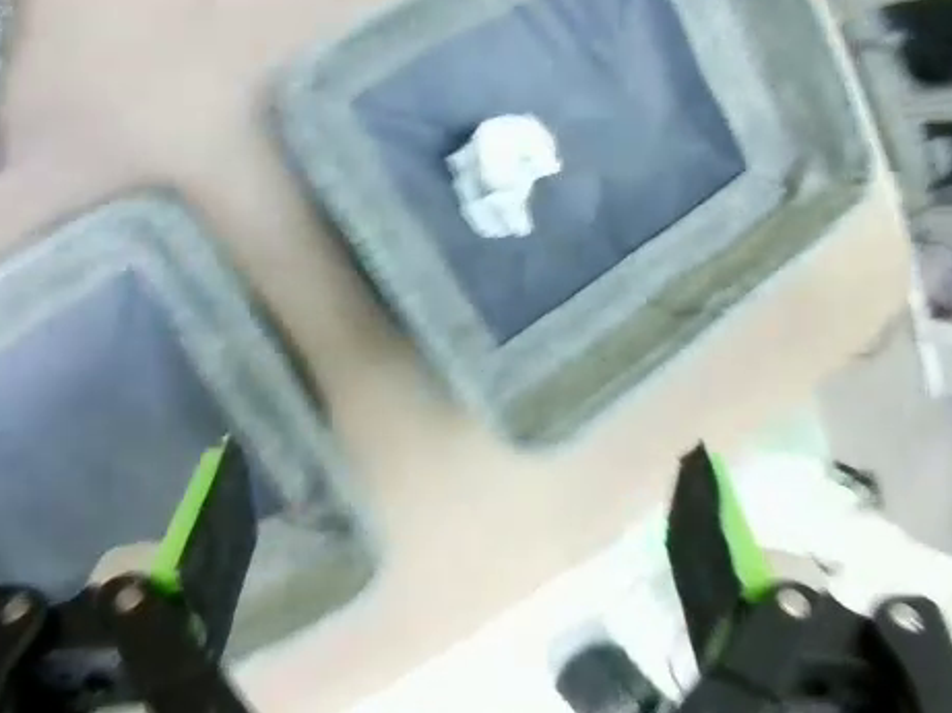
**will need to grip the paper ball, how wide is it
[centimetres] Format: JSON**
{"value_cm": 5.8}

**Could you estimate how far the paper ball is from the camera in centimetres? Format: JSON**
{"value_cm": 35.3}

